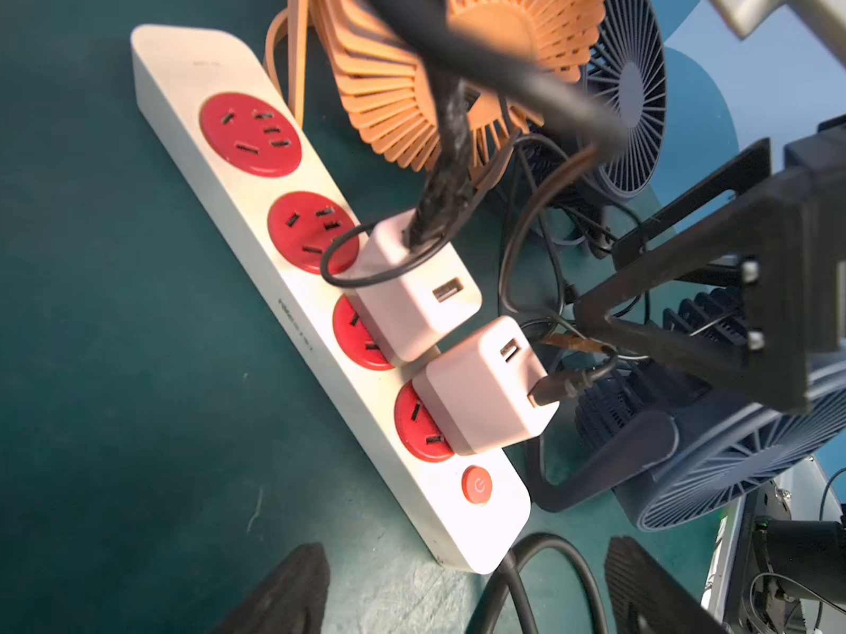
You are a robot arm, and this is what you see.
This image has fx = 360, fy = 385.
In a horizontally flipped copy of this photo, which side would the white power strip at pixel (190, 64) be on compared with the orange desk fan at pixel (546, 31), left or right?
right
Does dragging the white power strip at pixel (190, 64) rightward take it away from the middle of the image?
no
